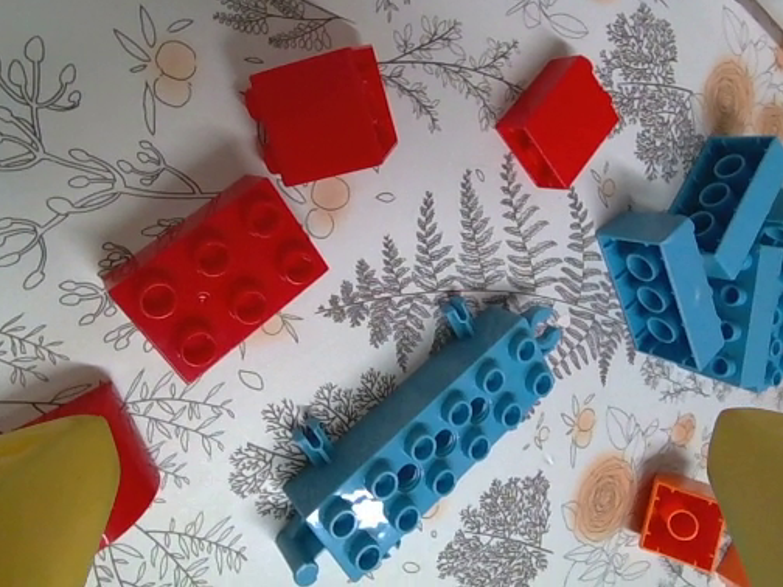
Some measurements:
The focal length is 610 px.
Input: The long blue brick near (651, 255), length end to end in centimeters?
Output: 6.8 cm
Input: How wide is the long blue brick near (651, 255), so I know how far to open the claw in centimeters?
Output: 3.8 cm
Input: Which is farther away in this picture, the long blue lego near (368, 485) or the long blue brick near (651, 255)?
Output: the long blue brick
